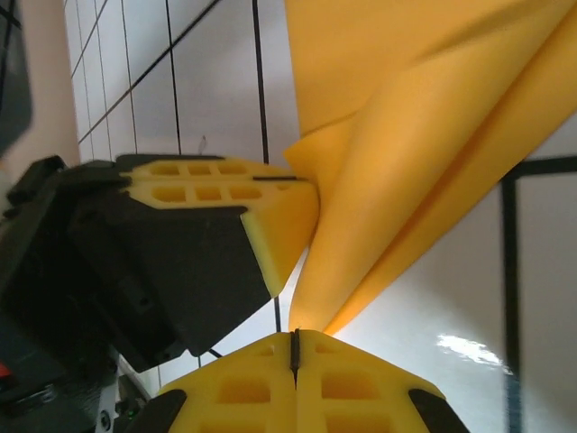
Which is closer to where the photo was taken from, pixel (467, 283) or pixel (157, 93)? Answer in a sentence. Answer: It's pixel (467, 283).
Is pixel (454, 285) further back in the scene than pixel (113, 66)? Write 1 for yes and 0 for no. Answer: 0
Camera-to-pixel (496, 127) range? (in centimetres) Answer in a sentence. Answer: It's roughly 8.4 cm from the lens.
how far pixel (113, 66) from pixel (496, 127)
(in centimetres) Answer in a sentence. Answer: I'd say 37.2 cm.
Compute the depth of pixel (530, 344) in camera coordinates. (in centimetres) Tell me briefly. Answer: 8.5 cm, roughly.
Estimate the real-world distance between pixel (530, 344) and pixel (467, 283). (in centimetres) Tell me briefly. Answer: Roughly 1.9 cm in a straight line.
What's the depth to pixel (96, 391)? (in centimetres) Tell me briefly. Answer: Somewhere near 9.3 cm.
